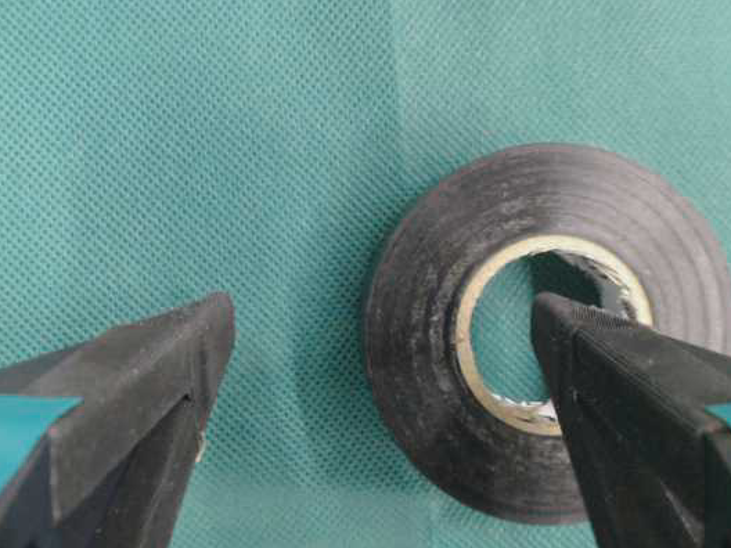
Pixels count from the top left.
[INFO] range the point at (7, 352) to the black tape seen at (417, 316) (centimetres): 8.0
[INFO] distance camera to the black tape seen at (417, 316) (centimetres): 15.5
[INFO] distance the point at (547, 485) to the point at (709, 2) (centimetres): 10.4
[INFO] depth of the point at (388, 179) (centimetres): 17.6
[INFO] the point at (403, 168) camera distance (centimetres): 17.6
[INFO] depth order the point at (547, 485) vs the point at (709, 2) - farther: point at (709, 2)
